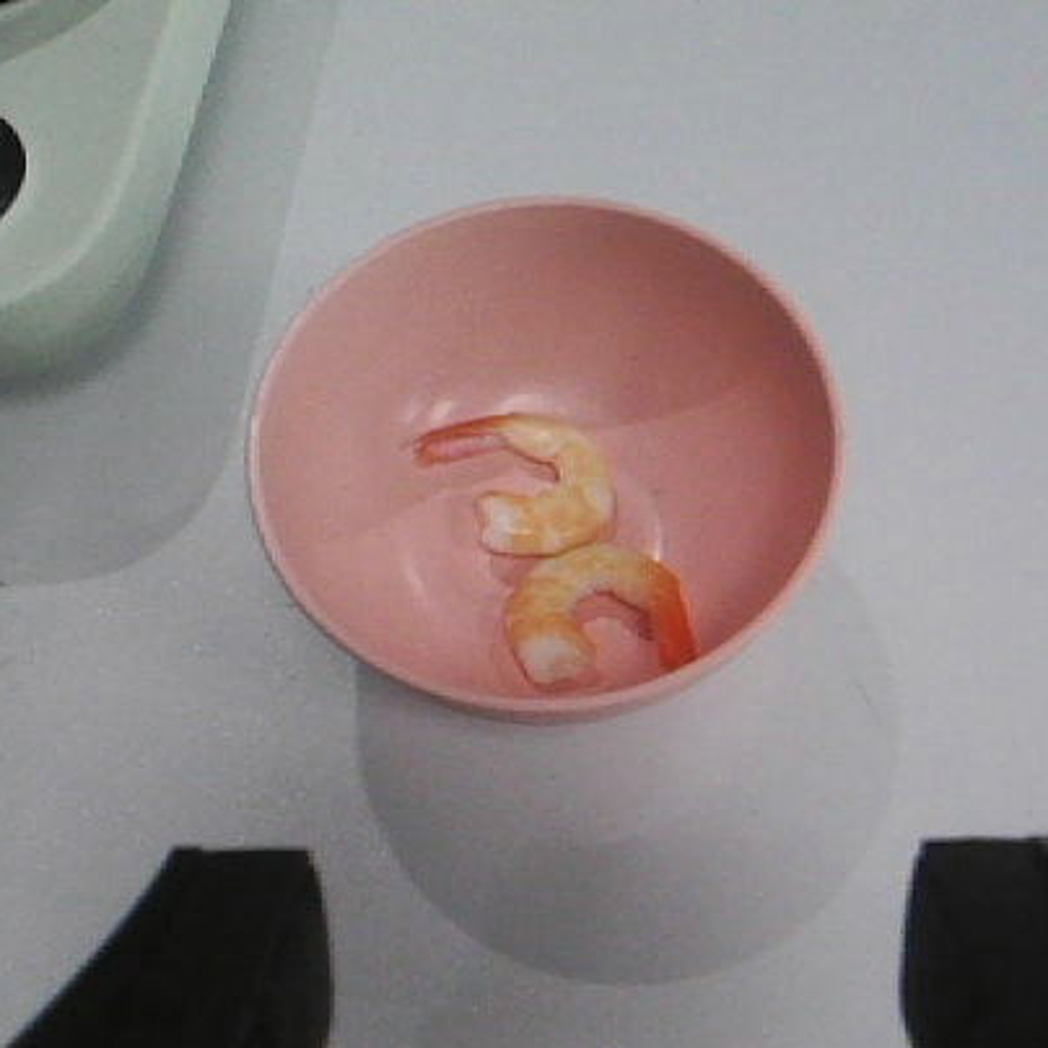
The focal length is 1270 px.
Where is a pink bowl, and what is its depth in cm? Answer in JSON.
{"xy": [605, 317], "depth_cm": 33.2}
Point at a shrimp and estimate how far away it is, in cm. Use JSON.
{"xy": [564, 517], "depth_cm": 33.3}
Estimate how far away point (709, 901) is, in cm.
30.4
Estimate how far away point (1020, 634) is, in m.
0.331
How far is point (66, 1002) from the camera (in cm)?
9.3
